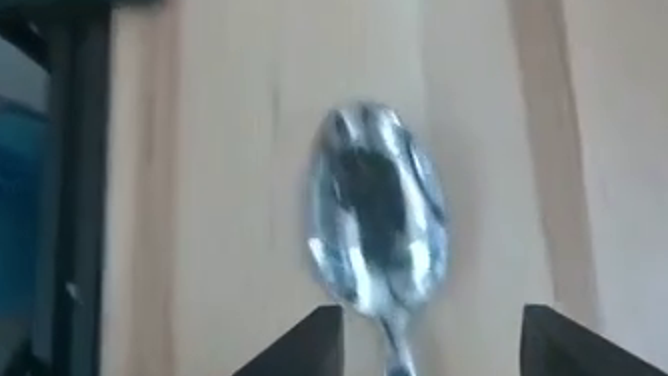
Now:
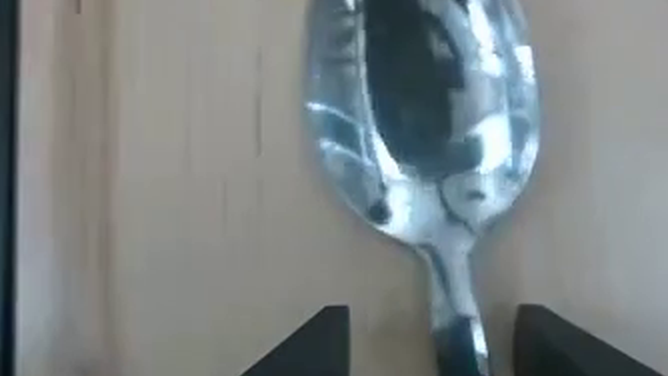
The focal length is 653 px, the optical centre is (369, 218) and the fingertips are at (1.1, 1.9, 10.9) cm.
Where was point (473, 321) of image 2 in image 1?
[410, 369]
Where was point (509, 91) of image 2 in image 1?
[428, 227]
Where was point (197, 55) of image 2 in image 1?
[232, 193]
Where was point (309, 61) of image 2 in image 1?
[305, 201]
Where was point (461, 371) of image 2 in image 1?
out of view
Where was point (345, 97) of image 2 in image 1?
[330, 225]
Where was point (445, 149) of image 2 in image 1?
[391, 258]
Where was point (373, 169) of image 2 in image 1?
[347, 269]
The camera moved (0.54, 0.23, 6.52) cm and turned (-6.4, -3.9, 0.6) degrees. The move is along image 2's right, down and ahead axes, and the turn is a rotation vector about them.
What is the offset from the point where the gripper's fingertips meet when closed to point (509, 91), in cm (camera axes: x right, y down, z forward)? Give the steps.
In image 1: (428, 227)
Lens distortion: small
Corrected for the turn = (428, 227) rotated by (6.4, 3.9, -0.6) degrees = (473, 153)
Parallax in y = 153 − 91 = 62 px
Pixels from centre = 153 − 218 = -65 px
Depth = (focal length × move down − pixels from centre × move ahead) ÷ parallax = (653 × 0.23 − (-65) × 6.52) ÷ 62 = (150.19 − (-423.8)) ÷ 62 = 573.99 ÷ 62 = 9.3 cm
Right of the camera = (x − centre x) × depth ÷ focal length = (509 − 369) × 9.3 ÷ 653 = 2.0 cm
Down from the camera = (y − centre y) × depth ÷ focal length = (91 − 218) × 9.3 ÷ 653 = -1.8 cm
From the fingertips = (right, down, depth) − fingertips = (2.0, -1.8, 9.3) − (1.1, 1.9, 10.9) = (0.9, -3.7, -1.6) cm
Would closing now pinch that exact spot? no
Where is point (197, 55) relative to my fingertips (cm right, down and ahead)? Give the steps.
In image 1: (232, 193)
Lens distortion: small
Corrected for the turn = (232, 193) rotated by (6.4, 3.9, -0.6) degrees = (276, 121)
Parallax in x = 276 − 197 = 79 px
Pixels from centre = 276 − 369 = -93 px
Depth = (focal length × move right − pixels from centre × move ahead) ÷ parallax = (653 × 0.54 − (-93) × 6.52) ÷ 79 = (352.62 − (-606.36)) ÷ 79 = 958.98 ÷ 79 = 12.1 cm
Right of the camera = (x − centre x) × depth ÷ focal length = (197 − 369) × 12.1 ÷ 653 = -3.2 cm
Down from the camera = (y − centre y) × depth ÷ focal length = (55 − 218) × 12.1 ÷ 653 = -3.0 cm
From the fingertips = (right, down, depth) − fingertips = (-3.2, -3.0, 12.1) − (1.1, 1.9, 10.9) = (-4.3, -4.9, 1.2) cm
Would closing now pinch that exact spot? no
